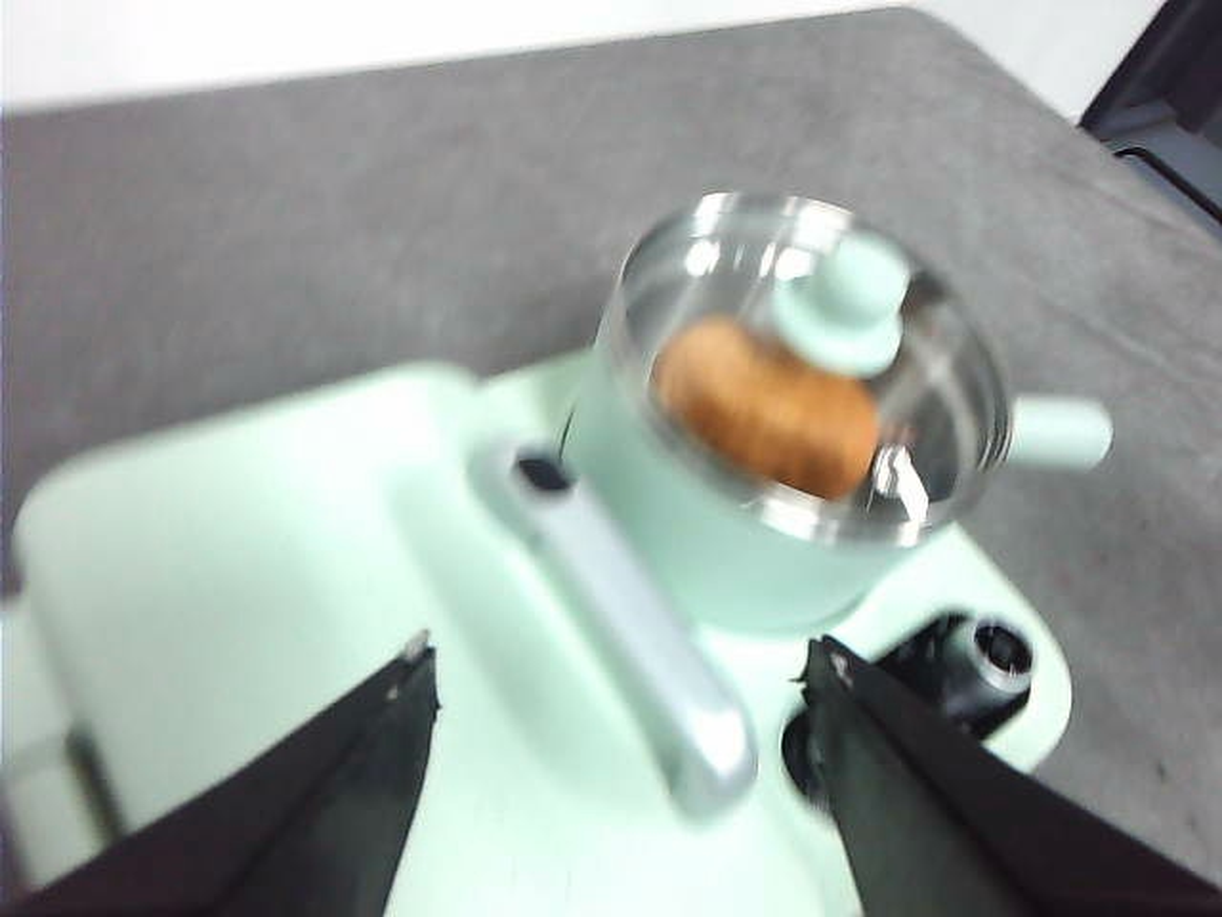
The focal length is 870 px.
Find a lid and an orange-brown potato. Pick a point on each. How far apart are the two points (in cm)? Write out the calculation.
Lid: at (804, 363), depth ≈ 31.9 cm
Orange-brown potato: at (795, 425), depth ≈ 31.6 cm
Difference in the image plane ≈ 2.3 cm
Depth difference = 31.9 - 31.6 = 0.3 cm
Total distance = sqrt(difference in the image plane^2 + depth difference^2) = sqrt(2.3^2 + 0.3^2) = 2.3 cm
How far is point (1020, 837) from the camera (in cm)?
7.3
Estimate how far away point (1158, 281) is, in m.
0.710
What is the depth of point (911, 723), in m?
0.093
